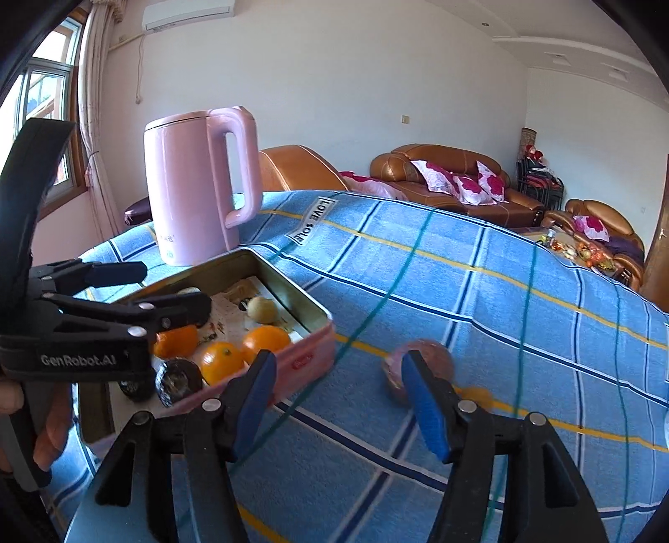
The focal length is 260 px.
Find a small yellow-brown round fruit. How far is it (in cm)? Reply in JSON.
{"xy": [261, 310], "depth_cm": 22.9}
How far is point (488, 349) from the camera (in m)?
0.20
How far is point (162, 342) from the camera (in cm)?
16.7
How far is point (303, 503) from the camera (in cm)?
10.7
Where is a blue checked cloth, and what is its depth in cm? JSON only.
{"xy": [349, 470], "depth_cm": 12.6}
